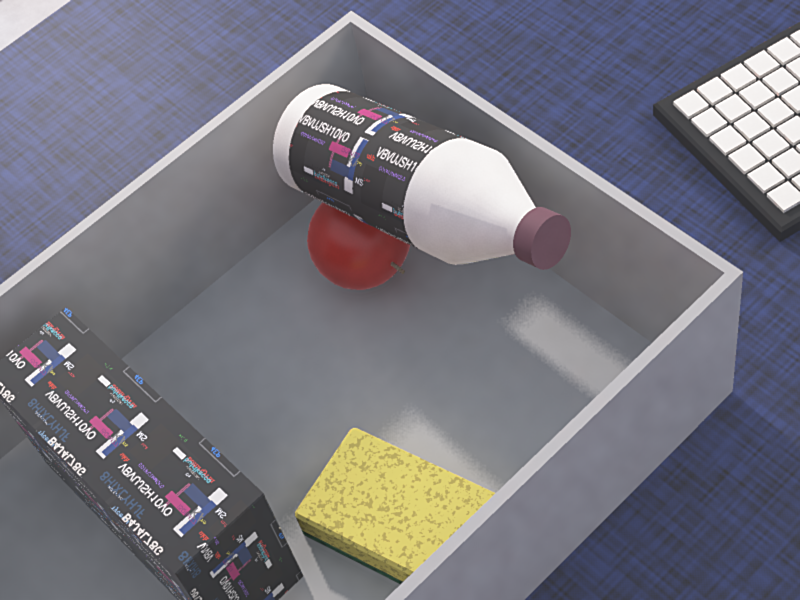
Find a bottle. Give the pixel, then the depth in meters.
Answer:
(413, 180), 0.791 meters

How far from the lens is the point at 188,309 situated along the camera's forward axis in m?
0.94

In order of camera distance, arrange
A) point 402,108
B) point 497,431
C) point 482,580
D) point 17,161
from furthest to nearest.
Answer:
point 17,161, point 402,108, point 497,431, point 482,580

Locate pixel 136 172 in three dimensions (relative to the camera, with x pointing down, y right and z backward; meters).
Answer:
(-0.087, -0.181, -1.020)

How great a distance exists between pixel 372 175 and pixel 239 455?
0.19 metres

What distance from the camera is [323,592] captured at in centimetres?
82.2

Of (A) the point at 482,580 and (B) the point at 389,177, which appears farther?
(B) the point at 389,177

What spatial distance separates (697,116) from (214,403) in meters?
0.36

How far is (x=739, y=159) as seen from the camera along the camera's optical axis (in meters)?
0.93

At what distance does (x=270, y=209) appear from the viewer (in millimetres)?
953

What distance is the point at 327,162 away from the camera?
2.747 ft

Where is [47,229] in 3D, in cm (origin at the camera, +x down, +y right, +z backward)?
(-4.7, -23.7, -100.2)

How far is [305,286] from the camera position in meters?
0.94

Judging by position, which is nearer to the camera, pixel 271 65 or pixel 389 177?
pixel 389 177

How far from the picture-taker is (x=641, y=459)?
2.671 ft

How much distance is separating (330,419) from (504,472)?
0.11 metres

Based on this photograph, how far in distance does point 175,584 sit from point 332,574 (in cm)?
9.8

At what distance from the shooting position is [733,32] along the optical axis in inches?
40.03
